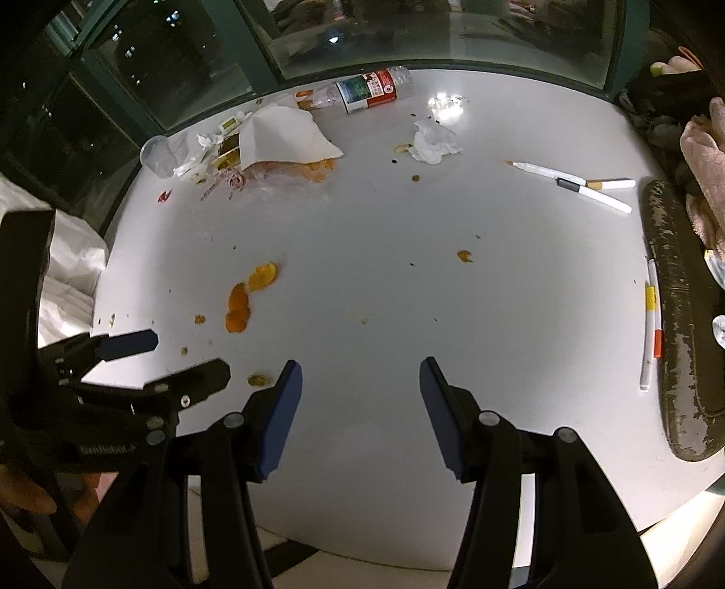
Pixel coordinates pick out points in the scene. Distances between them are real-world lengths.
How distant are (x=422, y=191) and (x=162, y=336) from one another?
416 mm

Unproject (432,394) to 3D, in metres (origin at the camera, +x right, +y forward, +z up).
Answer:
(0.028, 0.099, -0.036)

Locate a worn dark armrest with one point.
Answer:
[680, 317]

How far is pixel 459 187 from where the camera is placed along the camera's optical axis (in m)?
0.302

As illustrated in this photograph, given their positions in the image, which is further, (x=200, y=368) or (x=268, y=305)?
(x=268, y=305)

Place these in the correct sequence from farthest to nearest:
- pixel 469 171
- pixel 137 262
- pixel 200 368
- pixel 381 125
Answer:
pixel 137 262, pixel 381 125, pixel 469 171, pixel 200 368

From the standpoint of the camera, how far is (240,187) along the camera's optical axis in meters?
0.394

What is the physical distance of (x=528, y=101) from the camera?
334 mm

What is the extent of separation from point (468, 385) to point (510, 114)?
42.0 cm

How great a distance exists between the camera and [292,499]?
0.738 feet

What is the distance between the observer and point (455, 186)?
30.3cm

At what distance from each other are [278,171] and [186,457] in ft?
1.157

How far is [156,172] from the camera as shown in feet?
1.544

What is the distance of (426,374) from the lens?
0.110 meters

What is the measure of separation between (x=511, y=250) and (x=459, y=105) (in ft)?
0.944

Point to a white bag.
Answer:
[68,271]

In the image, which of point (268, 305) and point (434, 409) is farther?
point (268, 305)

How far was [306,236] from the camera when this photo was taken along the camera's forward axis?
0.327 m

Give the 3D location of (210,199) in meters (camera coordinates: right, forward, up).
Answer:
(-0.260, 0.413, 0.175)
